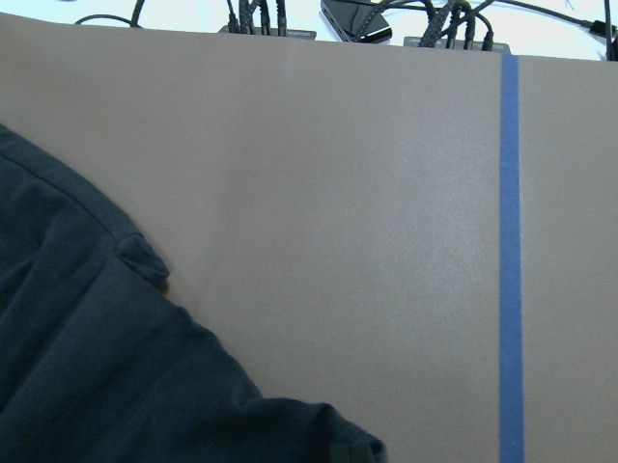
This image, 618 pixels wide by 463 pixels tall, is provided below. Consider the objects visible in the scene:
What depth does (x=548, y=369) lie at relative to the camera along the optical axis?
0.649 ft

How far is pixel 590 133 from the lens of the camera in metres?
0.25

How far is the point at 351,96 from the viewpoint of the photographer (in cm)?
27.5

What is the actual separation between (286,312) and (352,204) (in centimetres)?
6.9

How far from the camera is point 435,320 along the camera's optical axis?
211mm

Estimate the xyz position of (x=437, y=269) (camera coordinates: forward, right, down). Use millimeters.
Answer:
(222, 63, 20)

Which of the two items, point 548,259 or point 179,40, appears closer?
point 548,259

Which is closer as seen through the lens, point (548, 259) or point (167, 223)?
point (548, 259)

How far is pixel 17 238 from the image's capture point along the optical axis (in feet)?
0.80

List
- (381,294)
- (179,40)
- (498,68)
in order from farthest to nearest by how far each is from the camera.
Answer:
1. (179,40)
2. (498,68)
3. (381,294)

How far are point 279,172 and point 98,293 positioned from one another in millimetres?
112

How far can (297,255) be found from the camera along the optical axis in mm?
230

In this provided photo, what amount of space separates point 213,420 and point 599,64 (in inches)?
11.71

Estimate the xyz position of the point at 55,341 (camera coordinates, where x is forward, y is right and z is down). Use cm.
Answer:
(20.4, -11.7, 5.1)

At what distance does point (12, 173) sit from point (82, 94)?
2.76 inches

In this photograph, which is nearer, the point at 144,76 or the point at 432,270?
the point at 432,270

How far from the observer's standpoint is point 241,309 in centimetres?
21.9

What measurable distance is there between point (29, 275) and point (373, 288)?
0.570 ft

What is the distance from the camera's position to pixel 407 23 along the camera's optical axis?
43.9 cm

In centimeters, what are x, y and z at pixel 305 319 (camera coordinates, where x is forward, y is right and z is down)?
(21.5, -0.2, 4.3)

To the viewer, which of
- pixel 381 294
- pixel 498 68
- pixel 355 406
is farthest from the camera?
pixel 498 68

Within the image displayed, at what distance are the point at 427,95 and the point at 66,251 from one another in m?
0.22

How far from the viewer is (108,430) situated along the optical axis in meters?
0.19
